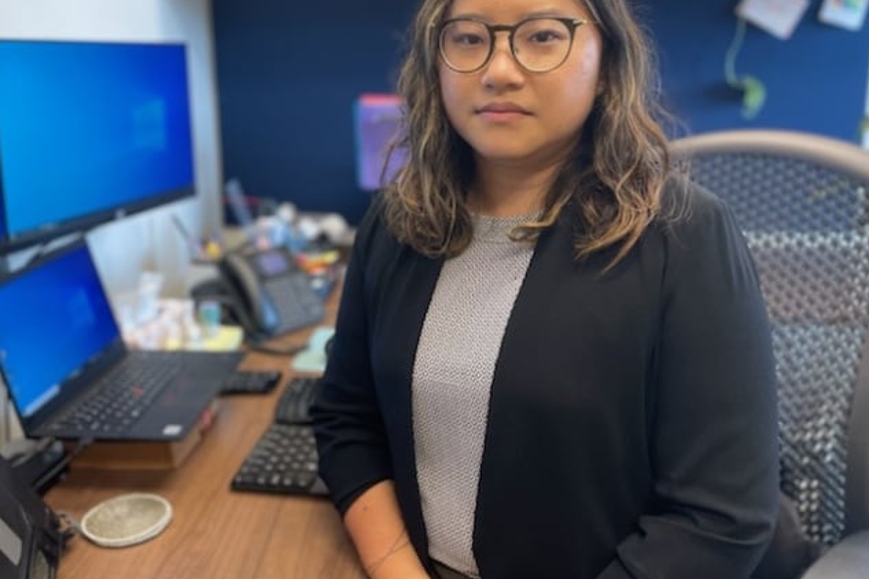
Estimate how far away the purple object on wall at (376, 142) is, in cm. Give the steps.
Edges: (373, 93), (378, 188)
Physical span across the line of sight ≈ 28.2 cm
Span in the image = √((378 − 373)² + (188 − 93)²) = 95 px
Focal length ≈ 770 px
Distance = focal length × physical span ÷ span in the image = 770 × 28.2 ÷ 95 = 228.6 cm
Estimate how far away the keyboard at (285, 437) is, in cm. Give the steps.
Edges: (296, 376), (296, 495)
Physical span across the line of sight ≈ 18.8 cm
Span in the image = 495 − 376 = 119 px
Distance = focal length × physical span ÷ span in the image = 770 × 18.8 ÷ 119 = 121.6 cm
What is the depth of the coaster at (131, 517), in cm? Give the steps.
Edges: (79, 530), (172, 511)
Physical span across the line of sight ≈ 13.4 cm
Span in the image = √((172 − 79)² + (530 − 511)²) = 95 px
Distance = focal length × physical span ÷ span in the image = 770 × 13.4 ÷ 95 = 108.6 cm
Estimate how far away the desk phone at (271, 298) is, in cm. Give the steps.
Edges: (253, 249), (290, 333)
Physical span across the line of sight ≈ 22.1 cm
Span in the image = √((290 − 253)² + (333 − 249)²) = 92 px
Distance = focal length × physical span ÷ span in the image = 770 × 22.1 ÷ 92 = 185.0 cm
